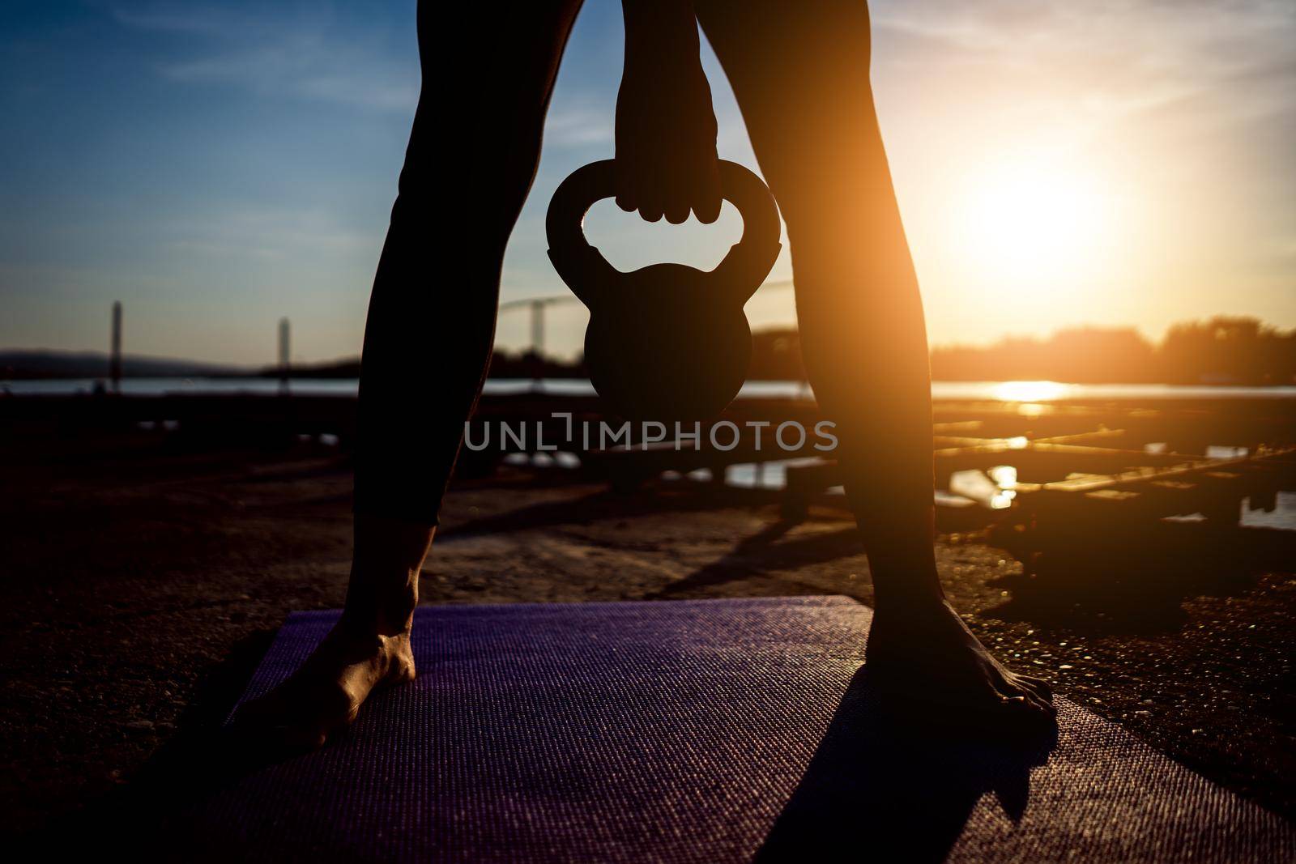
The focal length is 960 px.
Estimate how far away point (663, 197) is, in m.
0.957
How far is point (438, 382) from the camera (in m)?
0.931
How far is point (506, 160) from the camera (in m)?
0.936
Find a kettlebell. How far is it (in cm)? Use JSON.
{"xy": [664, 304], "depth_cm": 94.3}
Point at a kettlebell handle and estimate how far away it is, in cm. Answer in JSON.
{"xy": [599, 268], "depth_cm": 94.2}
